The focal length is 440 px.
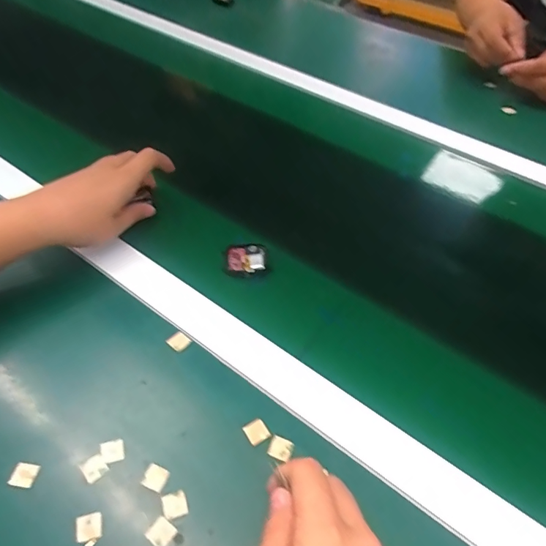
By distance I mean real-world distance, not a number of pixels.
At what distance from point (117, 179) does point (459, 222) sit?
0.736 metres

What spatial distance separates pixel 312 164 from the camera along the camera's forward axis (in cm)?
72.0

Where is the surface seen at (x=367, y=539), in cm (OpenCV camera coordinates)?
(5.0, 14.1, 23.4)

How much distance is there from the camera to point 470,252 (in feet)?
3.133

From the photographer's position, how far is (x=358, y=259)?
0.922 m

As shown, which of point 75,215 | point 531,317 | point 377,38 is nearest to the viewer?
point 75,215

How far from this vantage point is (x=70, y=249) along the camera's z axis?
0.420 metres

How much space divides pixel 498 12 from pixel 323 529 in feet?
2.547

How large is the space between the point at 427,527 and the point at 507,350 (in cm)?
80.3

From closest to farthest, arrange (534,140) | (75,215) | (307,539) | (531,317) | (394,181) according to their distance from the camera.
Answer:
(307,539) → (75,215) → (534,140) → (394,181) → (531,317)

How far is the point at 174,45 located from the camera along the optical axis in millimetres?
879

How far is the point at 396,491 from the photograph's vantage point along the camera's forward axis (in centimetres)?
31.6

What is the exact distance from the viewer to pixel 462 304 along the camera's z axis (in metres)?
0.994

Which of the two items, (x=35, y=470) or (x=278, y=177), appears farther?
(x=278, y=177)

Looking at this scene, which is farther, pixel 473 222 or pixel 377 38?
pixel 377 38

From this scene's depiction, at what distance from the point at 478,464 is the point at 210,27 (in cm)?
97.7

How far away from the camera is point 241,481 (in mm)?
316

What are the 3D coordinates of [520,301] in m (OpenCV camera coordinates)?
(0.538, 0.063, 0.963)

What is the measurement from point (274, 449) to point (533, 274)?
0.834 metres

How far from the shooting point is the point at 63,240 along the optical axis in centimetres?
42.0

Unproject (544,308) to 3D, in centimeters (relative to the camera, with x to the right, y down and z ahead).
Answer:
(58.4, 7.7, 95.2)

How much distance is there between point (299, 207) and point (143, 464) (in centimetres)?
54.1
